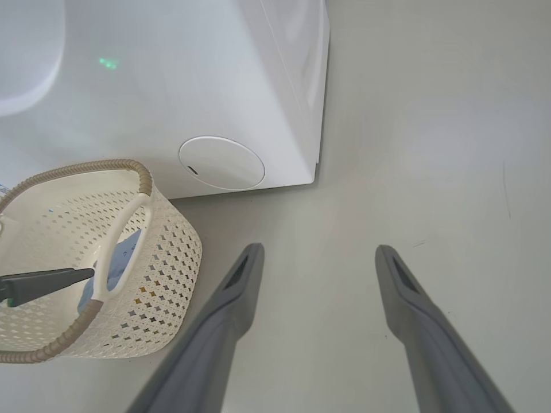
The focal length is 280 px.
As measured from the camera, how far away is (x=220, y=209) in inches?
17.81

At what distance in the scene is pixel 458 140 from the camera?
349mm

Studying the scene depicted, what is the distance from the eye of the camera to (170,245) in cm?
33.9

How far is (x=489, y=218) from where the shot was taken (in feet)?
0.933

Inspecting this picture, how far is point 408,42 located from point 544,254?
42.9 cm

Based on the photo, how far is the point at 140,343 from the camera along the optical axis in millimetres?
314

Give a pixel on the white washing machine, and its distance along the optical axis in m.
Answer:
(173,86), 0.277 m

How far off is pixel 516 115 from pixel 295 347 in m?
0.409

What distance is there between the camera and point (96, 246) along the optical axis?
51.9 cm

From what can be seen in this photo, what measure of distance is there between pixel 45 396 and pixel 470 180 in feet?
2.099

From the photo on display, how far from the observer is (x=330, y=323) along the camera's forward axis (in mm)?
299

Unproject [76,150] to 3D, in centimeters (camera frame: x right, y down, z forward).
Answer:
(-25.7, -7.3, 38.9)

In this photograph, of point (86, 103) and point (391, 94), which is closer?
point (86, 103)

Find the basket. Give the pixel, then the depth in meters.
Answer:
[167,269], 0.333 meters

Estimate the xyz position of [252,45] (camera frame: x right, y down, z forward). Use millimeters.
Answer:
(-19, -131, 229)

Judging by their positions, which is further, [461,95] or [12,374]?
[12,374]

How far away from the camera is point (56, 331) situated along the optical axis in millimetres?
447

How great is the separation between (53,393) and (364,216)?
19.38 inches

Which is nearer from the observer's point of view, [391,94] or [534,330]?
[534,330]
